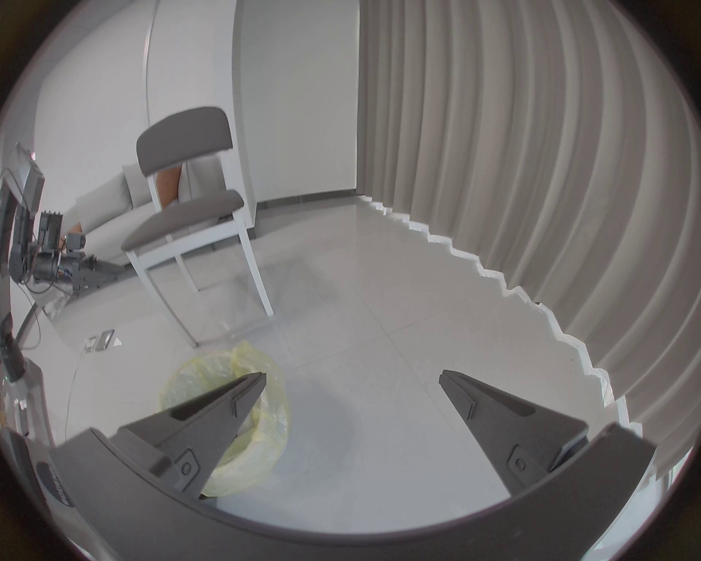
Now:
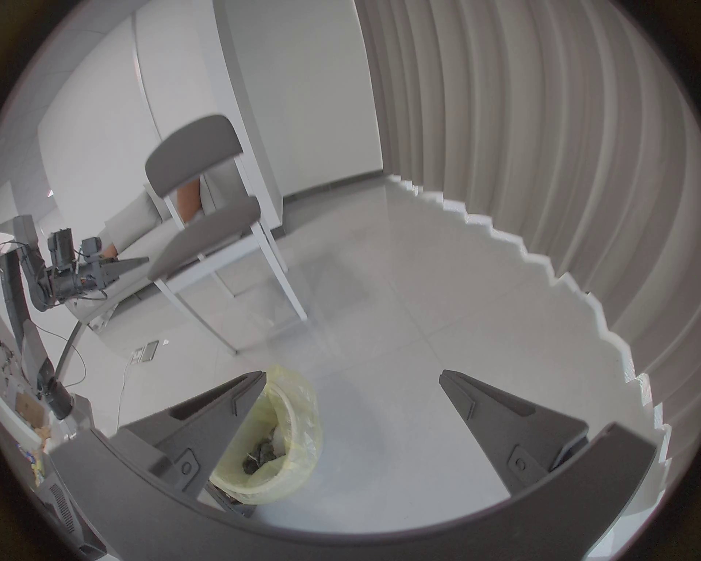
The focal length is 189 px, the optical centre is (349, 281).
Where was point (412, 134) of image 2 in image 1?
[387, 158]
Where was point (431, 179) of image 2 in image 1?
[400, 200]
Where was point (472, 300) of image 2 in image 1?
[431, 305]
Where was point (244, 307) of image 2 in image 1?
[208, 302]
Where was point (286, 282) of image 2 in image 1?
[257, 273]
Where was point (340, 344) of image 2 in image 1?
[305, 339]
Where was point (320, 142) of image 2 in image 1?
[300, 154]
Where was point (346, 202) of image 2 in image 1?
[318, 213]
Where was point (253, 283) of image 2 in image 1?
[219, 280]
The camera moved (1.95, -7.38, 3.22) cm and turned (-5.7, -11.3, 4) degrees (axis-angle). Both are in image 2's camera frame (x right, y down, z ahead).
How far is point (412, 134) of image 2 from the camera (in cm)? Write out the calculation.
Same point in image 1: (387, 158)
Lens distortion: too large to triangulate
Estimated depth: about 119.4 cm
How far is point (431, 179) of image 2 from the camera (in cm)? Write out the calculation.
Same point in image 1: (400, 200)
Lens distortion: too large to triangulate
Estimated depth: about 126.8 cm
